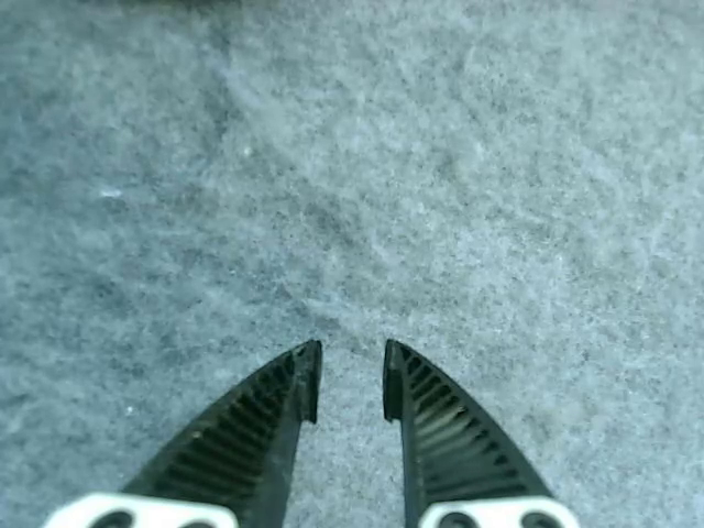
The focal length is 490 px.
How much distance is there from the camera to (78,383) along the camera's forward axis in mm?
122

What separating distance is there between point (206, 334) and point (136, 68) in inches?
2.96

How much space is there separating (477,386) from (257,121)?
4.05 inches

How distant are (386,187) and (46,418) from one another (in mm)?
108

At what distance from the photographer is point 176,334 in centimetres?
12.9

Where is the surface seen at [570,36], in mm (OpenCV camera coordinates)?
(76, -84, 185)

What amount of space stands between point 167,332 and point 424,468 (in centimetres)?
7.8

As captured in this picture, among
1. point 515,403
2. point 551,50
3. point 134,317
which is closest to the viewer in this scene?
point 134,317

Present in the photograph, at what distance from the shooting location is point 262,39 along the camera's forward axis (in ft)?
0.487

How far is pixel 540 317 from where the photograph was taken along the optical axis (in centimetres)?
16.2

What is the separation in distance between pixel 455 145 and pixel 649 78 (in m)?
0.092

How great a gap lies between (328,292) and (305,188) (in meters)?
0.031

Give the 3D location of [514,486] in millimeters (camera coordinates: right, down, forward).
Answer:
(24, 36, 80)

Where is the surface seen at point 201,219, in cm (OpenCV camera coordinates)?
(-4.4, -1.2, 13.5)

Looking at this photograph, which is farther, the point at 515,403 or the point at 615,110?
the point at 615,110

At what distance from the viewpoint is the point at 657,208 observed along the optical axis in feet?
0.602

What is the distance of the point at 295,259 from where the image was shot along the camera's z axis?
14.1cm

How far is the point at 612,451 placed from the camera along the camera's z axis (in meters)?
0.161

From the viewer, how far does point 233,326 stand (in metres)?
0.134

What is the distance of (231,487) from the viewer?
0.079m

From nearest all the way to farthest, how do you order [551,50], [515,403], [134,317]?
[134,317], [515,403], [551,50]

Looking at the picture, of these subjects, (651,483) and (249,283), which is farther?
(651,483)
